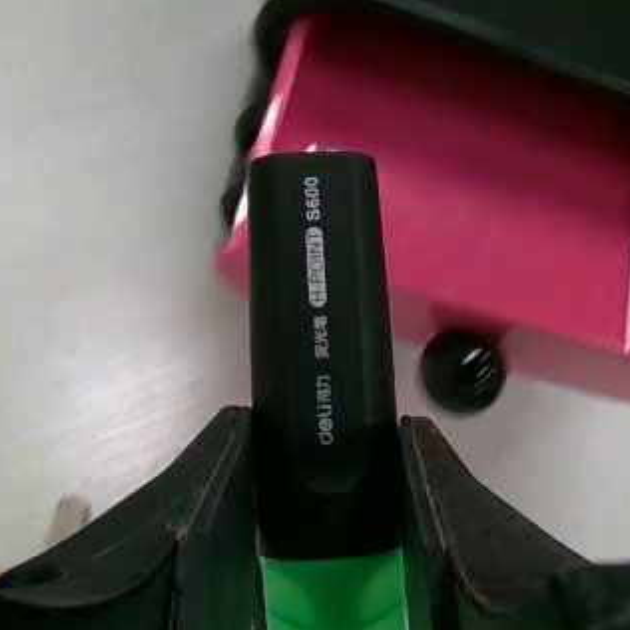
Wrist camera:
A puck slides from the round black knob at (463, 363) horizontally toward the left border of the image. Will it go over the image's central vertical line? yes
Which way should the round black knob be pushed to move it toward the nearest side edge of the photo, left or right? right
